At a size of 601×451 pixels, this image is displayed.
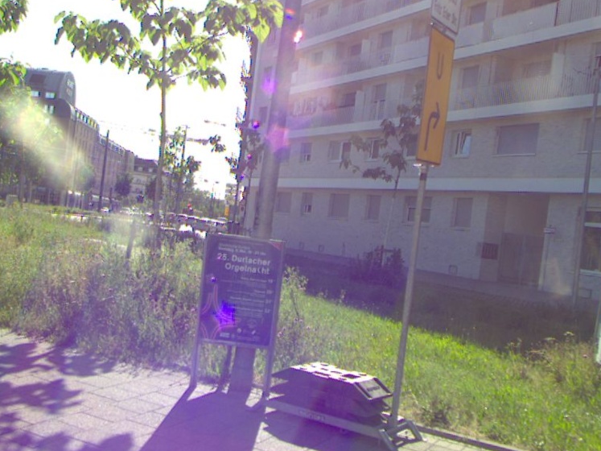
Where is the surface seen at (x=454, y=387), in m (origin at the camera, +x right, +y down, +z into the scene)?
(1.53, 1.58, 8.18)

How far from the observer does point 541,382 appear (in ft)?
30.3

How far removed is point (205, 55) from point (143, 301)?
4177mm

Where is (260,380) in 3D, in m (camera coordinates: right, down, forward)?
(-0.37, 1.34, 7.11)

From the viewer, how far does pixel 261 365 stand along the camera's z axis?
7142 mm

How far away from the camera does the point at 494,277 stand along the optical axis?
119 feet

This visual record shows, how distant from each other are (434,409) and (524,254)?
29246 millimetres

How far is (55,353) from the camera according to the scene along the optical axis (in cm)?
718

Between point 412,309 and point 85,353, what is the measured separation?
408 inches

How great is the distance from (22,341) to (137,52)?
4725 mm

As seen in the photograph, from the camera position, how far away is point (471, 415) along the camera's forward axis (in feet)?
22.1

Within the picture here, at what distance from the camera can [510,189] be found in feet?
111

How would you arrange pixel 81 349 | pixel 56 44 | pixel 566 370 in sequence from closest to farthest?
pixel 81 349
pixel 566 370
pixel 56 44

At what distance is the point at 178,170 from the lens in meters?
41.2

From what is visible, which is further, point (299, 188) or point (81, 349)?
point (299, 188)

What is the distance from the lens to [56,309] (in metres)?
8.11

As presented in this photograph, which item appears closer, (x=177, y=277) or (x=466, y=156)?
(x=177, y=277)

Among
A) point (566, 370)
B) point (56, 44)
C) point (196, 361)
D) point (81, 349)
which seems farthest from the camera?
point (56, 44)

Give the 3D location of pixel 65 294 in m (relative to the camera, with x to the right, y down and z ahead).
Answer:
(-2.75, 0.77, 9.02)

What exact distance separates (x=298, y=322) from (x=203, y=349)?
5.14 ft

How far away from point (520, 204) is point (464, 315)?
21106 mm

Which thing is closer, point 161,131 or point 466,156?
point 161,131

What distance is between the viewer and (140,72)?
11704 millimetres
